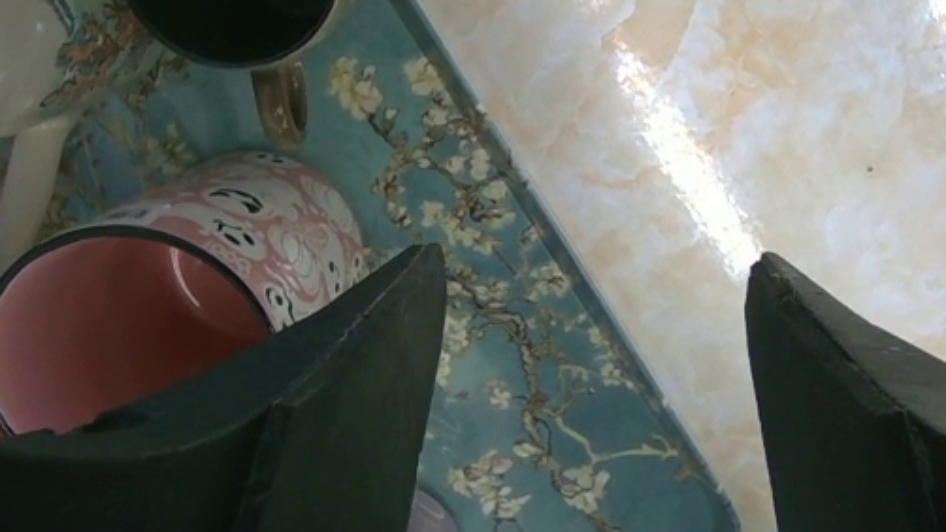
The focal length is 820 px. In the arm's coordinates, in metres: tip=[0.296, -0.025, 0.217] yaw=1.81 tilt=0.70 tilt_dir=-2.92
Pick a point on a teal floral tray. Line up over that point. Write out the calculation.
Teal floral tray: pixel (560, 465)
Going straight down, the gripper lands at: (579, 133)
Gap right in the image ≈ -0.008 m
Gap up in the image ≈ -0.155 m
Image right, in the arm's axes = (cos(yaw), sin(yaw)) = (cos(1.81), sin(1.81)) = (-0.237, 0.972)
Image up, in the arm's axes = (-sin(yaw), cos(yaw)) = (-0.972, -0.237)
Move = gap right × image right + gap up × image up = -0.008 × (-0.237, 0.972) + (-0.155) × (-0.972, -0.237) = (0.153, 0.029) m
Goal = tip + move = (0.296, -0.025) + (0.153, 0.029) = (0.449, 0.004) m
Distance to move = √(0.153² + 0.029²) = 0.156 m
Lined up before the move (within 0.02 m)? 0.156 ≥ 0.02, so no
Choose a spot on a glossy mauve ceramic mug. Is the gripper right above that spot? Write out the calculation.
Glossy mauve ceramic mug: pixel (166, 285)
Going straight down, the gripper lands at: (579, 133)
Gap right in the image ≈ -0.169 m
Gap up in the image ≈ -0.060 m
Image right, in the arm's axes = (cos(yaw), sin(yaw)) = (cos(1.81), sin(1.81)) = (-0.237, 0.972)
Image up, in the arm's axes = (-sin(yaw), cos(yaw)) = (-0.972, -0.237)
Move = gap right × image right + gap up × image up = -0.169 × (-0.237, 0.972) + (-0.060) × (-0.972, -0.237) = (0.098, -0.150) m
Goal = tip + move = (0.296, -0.025) + (0.098, -0.150) = (0.394, -0.175) m
Distance to move = √(0.098² + (-0.150)²) = 0.179 m
Lined up (within 0.02 m)? 0.179 ≥ 0.02, so no
